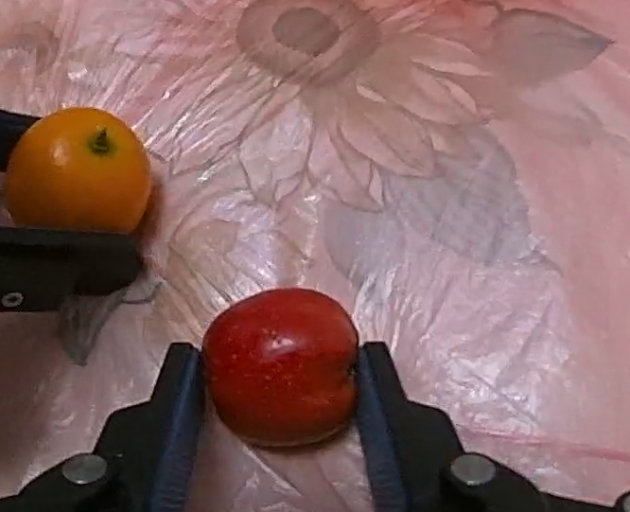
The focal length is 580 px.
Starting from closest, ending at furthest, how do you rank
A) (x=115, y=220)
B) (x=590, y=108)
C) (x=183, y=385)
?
(x=183, y=385) < (x=115, y=220) < (x=590, y=108)

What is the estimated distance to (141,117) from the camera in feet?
0.563

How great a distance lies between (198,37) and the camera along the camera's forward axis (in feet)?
0.621

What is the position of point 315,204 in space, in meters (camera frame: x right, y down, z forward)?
(0.000, -0.013, 0.153)

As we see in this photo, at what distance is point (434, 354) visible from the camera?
0.130 meters

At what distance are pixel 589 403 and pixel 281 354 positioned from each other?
0.238ft

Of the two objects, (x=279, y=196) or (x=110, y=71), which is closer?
(x=279, y=196)

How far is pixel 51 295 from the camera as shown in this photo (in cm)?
12.4

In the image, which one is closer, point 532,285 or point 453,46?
point 532,285

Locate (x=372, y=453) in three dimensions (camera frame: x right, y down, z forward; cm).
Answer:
(1.0, 3.5, 9.8)

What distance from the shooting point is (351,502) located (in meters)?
0.115

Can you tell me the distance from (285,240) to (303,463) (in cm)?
5.6

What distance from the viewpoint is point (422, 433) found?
3.43 inches

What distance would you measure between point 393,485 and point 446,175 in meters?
0.097

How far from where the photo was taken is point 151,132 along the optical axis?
0.169 meters

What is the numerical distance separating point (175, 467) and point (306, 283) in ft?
0.214

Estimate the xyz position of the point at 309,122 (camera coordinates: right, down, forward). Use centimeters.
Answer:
(-0.1, -3.9, 16.8)

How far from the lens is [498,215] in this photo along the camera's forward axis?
148 millimetres

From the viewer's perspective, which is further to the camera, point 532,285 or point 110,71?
point 110,71

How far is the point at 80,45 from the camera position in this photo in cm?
18.9

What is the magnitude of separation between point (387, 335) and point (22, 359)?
91 mm

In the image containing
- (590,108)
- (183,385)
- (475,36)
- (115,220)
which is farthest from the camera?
(475,36)

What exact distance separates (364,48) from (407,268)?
0.084 meters
